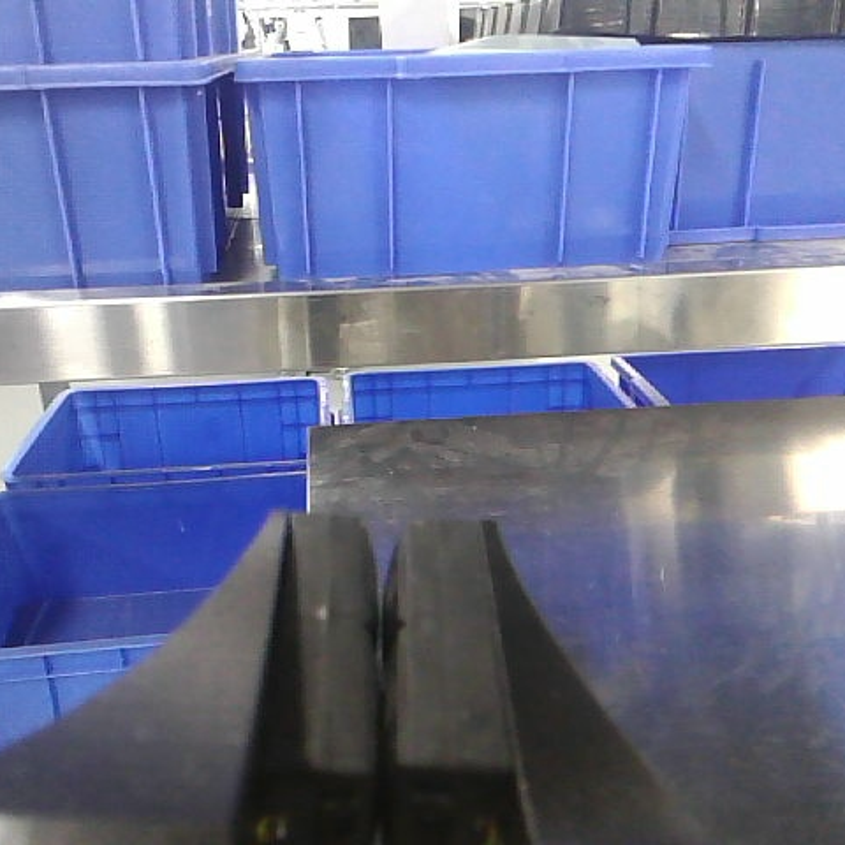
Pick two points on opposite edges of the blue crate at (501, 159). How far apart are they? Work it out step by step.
Real span ≈ 32.0 cm
Opposite edges: (255, 168), (676, 153)
Span in the image = √((676 − 255)² + (168 − 153)²) = 421 px
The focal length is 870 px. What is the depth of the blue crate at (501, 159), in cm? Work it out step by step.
Depth = focal length × real span ÷ span in the image = 870 × 32.0 ÷ 421 = 66.1 cm
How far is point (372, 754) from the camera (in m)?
0.080
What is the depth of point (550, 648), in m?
0.090
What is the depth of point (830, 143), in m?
0.771
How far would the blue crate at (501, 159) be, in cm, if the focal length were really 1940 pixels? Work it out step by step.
Depth = focal length × real span ÷ span in the image = 1940 × 32.0 ÷ 421 = 147.5 cm
